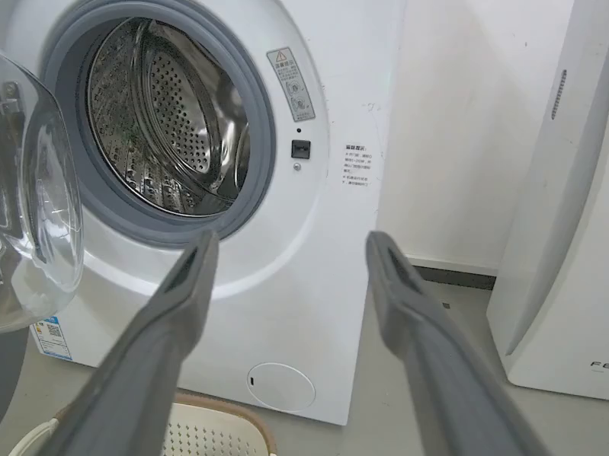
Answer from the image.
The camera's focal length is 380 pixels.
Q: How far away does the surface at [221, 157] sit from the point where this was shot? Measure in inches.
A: 34.5 in
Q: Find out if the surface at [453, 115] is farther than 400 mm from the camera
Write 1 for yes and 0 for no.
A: 1
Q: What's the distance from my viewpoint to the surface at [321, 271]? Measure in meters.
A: 0.492 m
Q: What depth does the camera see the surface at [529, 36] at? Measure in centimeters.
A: 75.2 cm
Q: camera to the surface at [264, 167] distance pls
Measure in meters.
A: 0.462 m
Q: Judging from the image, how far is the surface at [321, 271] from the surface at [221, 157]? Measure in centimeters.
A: 49.5 cm
